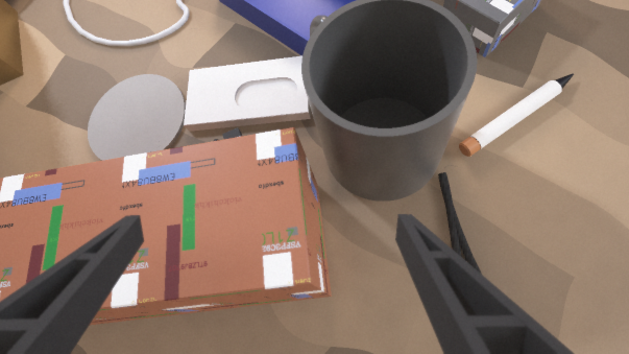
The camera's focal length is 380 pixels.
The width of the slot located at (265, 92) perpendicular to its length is 0.028 metres.
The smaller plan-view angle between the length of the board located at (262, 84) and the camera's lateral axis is 2°.
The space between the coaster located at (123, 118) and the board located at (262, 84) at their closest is 0.004 metres.
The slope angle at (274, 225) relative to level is 0°.
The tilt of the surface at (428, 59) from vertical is 0°.
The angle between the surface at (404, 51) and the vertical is 0°.
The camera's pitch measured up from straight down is 22°.
